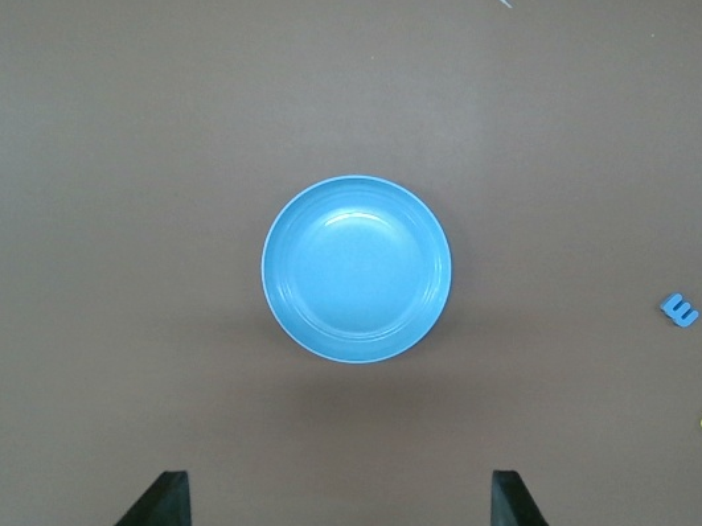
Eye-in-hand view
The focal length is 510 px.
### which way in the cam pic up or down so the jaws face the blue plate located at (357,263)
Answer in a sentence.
To face the blue plate head-on, the arm should shift in its camera frame up.

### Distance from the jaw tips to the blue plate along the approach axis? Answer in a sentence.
The approach depth from the fingertips to the blue plate is about 39.1 cm.

